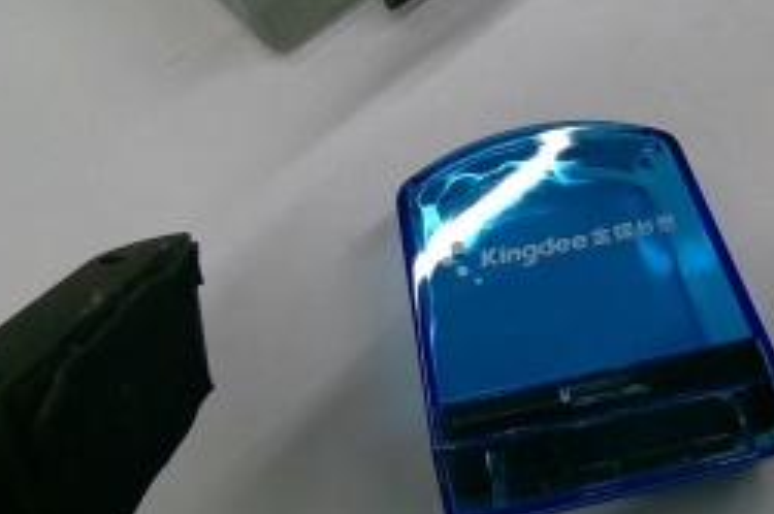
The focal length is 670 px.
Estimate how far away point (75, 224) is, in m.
0.130
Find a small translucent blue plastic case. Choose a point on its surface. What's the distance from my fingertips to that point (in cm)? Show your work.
Where the fingertips would meet: pixel (527, 272), depth ≈ 11.2 cm
Small translucent blue plastic case: pixel (605, 391), depth ≈ 9.3 cm
Forward = object depth - fingertip depth = 9.3 - 11.2 = -1.9 cm
Right of the fingertips ≈ 0.9 cm
Down from the fingertips ≈ 1.6 cm
Straight-line distance = √(forward² + right² + down²) = √((-1.9)² + 0.9² + 1.6²) = 2.6 cm
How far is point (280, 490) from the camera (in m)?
0.110
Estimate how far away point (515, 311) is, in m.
0.098
